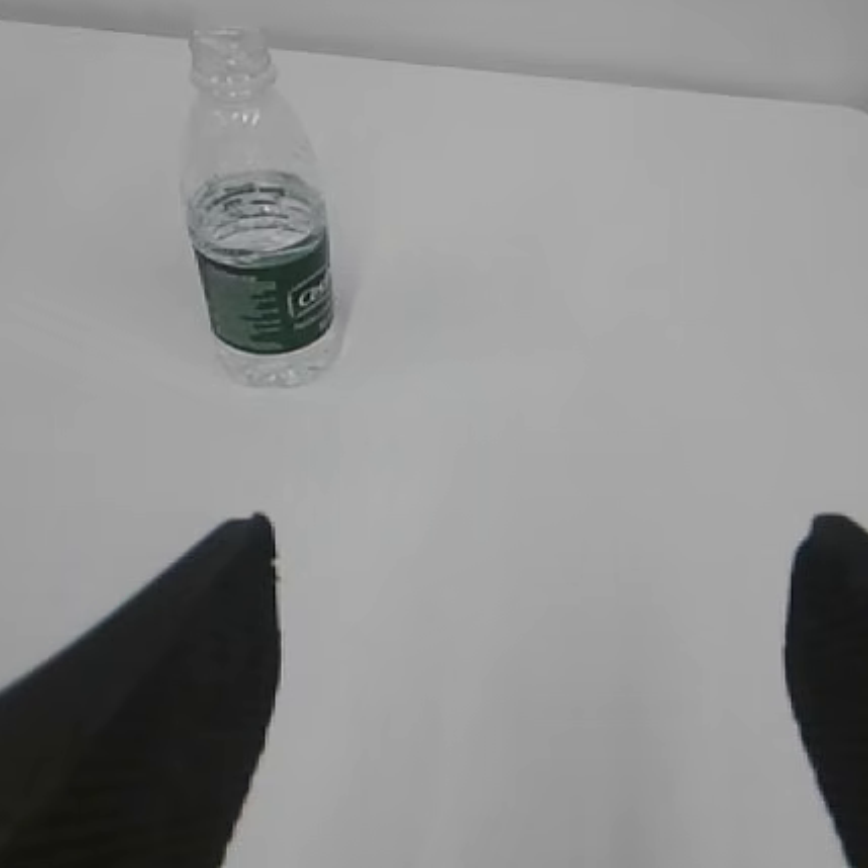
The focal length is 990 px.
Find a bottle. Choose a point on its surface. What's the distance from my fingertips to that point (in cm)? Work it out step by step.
Where the fingertips would meet: at (529, 554), depth ≈ 12.1 cm
Bottle: at (253, 201), depth ≈ 42.1 cm
Ahead = object depth - fingertip depth = 42.1 - 12.1 = 30.0 cm
Right of the fingertips ≈ -12.0 cm
Down from the fingertips ≈ -8.7 cm
Distance = sqrt(ahead^2 + right^2 + down^2) = sqrt(30.0^2 + (-12.0)^2 + (-8.7)^2) = 33.5 cm
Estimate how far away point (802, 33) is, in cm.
68.4
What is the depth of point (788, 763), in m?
0.369
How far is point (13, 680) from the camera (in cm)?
37.1
